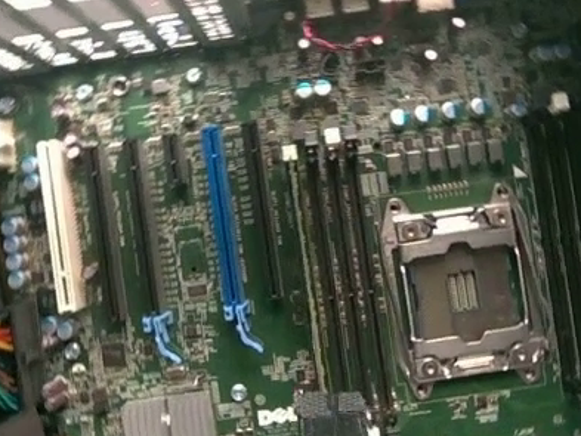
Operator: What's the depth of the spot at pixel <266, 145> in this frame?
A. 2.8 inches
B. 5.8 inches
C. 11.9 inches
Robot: C
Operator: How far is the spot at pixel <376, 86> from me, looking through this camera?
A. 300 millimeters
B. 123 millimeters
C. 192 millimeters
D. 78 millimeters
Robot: A
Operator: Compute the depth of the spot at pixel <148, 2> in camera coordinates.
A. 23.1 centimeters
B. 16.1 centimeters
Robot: A
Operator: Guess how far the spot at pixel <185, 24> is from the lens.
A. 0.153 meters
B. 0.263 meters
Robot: B
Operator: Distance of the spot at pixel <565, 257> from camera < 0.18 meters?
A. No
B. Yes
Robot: A
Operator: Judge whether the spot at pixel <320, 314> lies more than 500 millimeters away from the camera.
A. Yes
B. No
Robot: B
